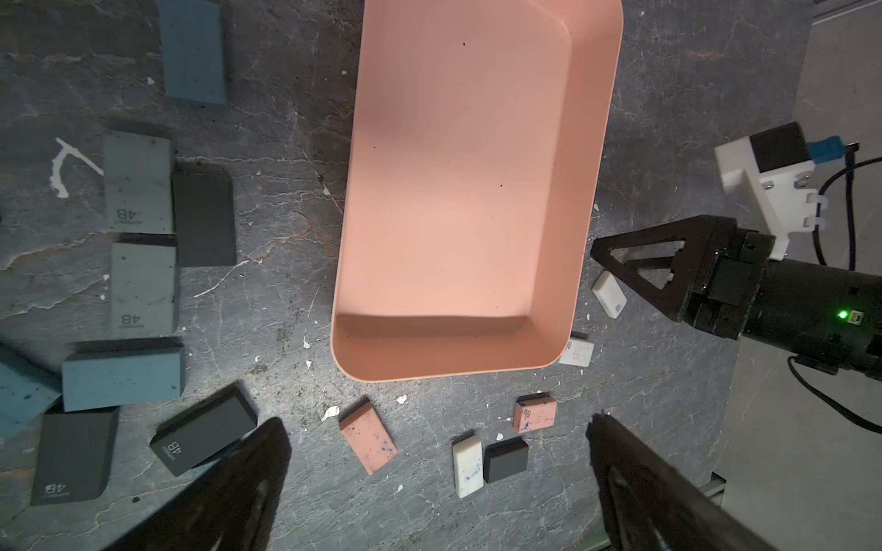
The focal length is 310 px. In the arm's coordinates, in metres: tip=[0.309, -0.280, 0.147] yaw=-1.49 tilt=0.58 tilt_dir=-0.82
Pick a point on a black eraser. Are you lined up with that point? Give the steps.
Black eraser: at (194, 435)
Where the gripper would land: (353, 322)
Offset right in the image ≈ -0.089 m
Offset up in the image ≈ -0.048 m
Image right, in the arm's axes = (cos(yaw), sin(yaw)) = (cos(-1.49), sin(-1.49)) = (0.081, -0.997)
Image up, in the arm's axes = (-sin(yaw), cos(yaw)) = (0.997, 0.081)
Move = offset right * image right + offset up * image up = -0.089 * (0.081, -0.997) + (-0.048) * (0.997, 0.081) = (-0.055, 0.085) m
New position = tip + move = (0.309, -0.280) + (-0.055, 0.085) = (0.254, -0.195) m
Distance to move = sqrt((-0.055)^2 + 0.085^2) = 0.101 m
Lined up (within 0.02 m)? 0.101 >= 0.02, so no
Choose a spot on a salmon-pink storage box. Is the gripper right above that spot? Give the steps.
Salmon-pink storage box: at (485, 92)
Where the gripper would land: (353, 322)
Offset right in the image ≈ 0.097 m
Offset up in the image ≈ 0.150 m
Image right, in the arm's axes = (cos(yaw), sin(yaw)) = (cos(-1.49), sin(-1.49)) = (0.081, -0.997)
Image up, in the arm's axes = (-sin(yaw), cos(yaw)) = (0.997, 0.081)
Move = offset right * image right + offset up * image up = 0.097 * (0.081, -0.997) + 0.150 * (0.997, 0.081) = (0.157, -0.085) m
New position = tip + move = (0.309, -0.280) + (0.157, -0.085) = (0.466, -0.365) m
Distance to move = sqrt(0.157^2 + (-0.085)^2) = 0.179 m
Lined up (within 0.02 m)? 0.179 >= 0.02, so no
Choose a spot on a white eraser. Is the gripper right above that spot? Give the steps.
White eraser: at (607, 291)
Where the gripper would land: (353, 322)
Offset right in the image ≈ 0.255 m
Offset up in the image ≈ -0.004 m
Image right, in the arm's axes = (cos(yaw), sin(yaw)) = (cos(-1.49), sin(-1.49)) = (0.081, -0.997)
Image up, in the arm's axes = (-sin(yaw), cos(yaw)) = (0.997, 0.081)
Move = offset right * image right + offset up * image up = 0.255 * (0.081, -0.997) + (-0.004) * (0.997, 0.081) = (0.017, -0.255) m
New position = tip + move = (0.309, -0.280) + (0.017, -0.255) = (0.326, -0.535) m
Distance to move = sqrt(0.017^2 + (-0.255)^2) = 0.256 m
Lined up (within 0.02 m)? 0.256 >= 0.02, so no
